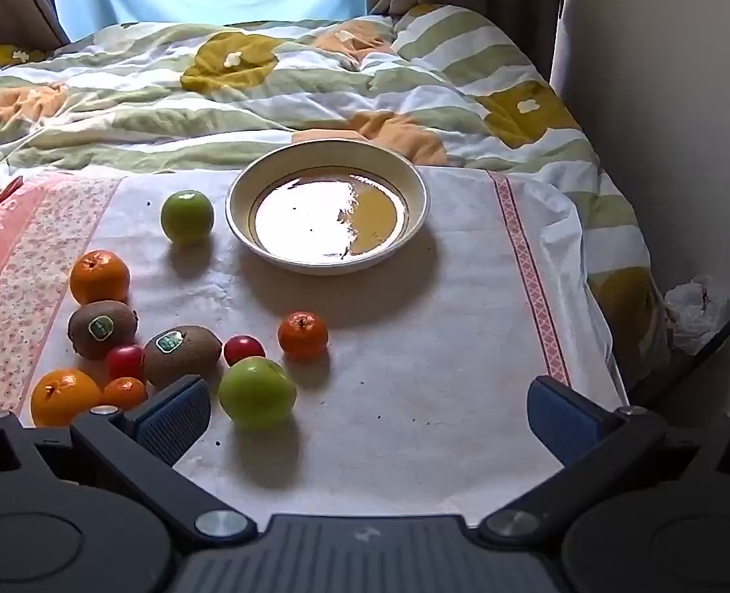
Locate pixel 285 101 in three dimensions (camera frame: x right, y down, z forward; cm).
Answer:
(-16.8, -40.7, 97.7)

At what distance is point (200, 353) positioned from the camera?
1.202 ft

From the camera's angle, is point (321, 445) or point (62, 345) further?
point (62, 345)

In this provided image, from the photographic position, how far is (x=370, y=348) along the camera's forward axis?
0.41 m

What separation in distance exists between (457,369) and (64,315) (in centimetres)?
37.2

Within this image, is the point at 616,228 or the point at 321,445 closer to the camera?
the point at 321,445

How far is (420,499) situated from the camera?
1.069 ft

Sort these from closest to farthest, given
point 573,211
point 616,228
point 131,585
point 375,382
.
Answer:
point 131,585, point 375,382, point 573,211, point 616,228

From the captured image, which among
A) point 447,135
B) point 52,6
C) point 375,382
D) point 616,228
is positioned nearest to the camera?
point 375,382

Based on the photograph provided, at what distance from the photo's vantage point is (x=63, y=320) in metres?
0.42

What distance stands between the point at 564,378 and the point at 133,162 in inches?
35.02

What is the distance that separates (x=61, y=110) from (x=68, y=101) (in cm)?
3.4

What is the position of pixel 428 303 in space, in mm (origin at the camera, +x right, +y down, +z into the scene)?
(57, 7, 440)

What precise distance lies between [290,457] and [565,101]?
1429mm

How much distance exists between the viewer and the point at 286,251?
0.47m

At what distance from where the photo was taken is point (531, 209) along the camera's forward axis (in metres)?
0.52

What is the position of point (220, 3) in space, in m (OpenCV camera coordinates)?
(-0.506, -1.009, 1.451)

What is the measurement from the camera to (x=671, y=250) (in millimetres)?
921

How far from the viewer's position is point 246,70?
3.407ft

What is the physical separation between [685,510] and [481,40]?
4.175 ft

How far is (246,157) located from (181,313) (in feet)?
1.70

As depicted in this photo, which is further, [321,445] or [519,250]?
[519,250]

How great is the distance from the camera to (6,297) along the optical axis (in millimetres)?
433
